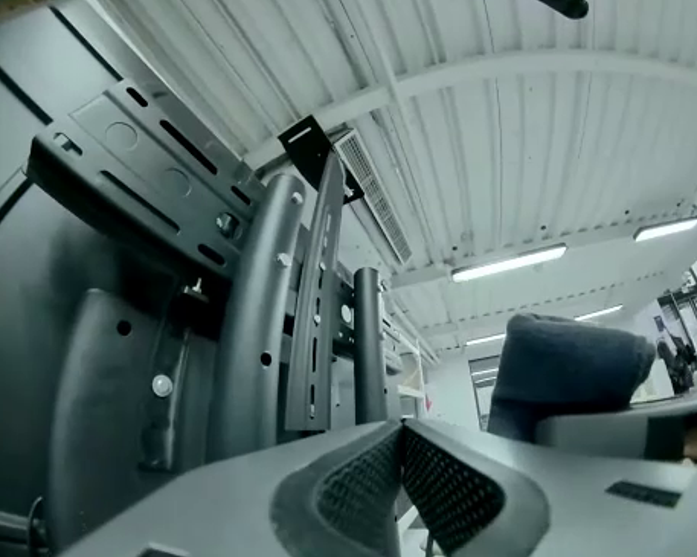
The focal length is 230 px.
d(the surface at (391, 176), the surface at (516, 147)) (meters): 1.0
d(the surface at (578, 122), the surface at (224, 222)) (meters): 2.3
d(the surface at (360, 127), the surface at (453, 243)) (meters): 1.4
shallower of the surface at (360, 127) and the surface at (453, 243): surface at (360, 127)
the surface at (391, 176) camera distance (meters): 1.7
